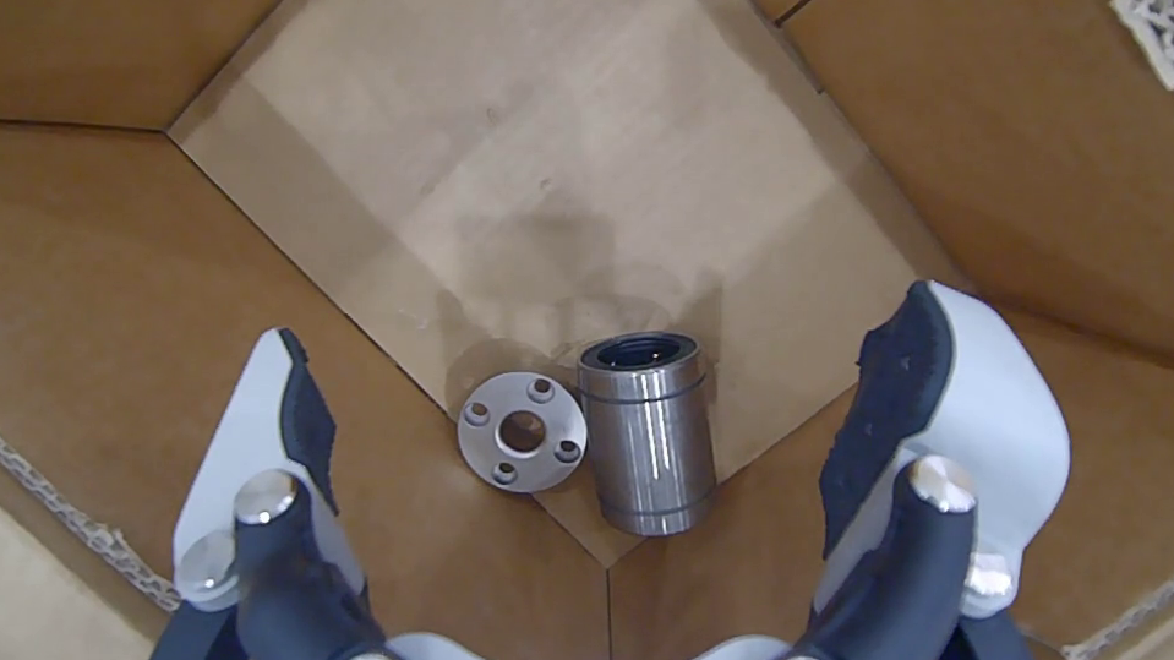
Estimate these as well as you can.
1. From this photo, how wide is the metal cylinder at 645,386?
4.7cm
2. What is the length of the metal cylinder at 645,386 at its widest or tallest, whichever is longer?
8.2cm
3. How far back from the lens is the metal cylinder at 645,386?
21.7cm
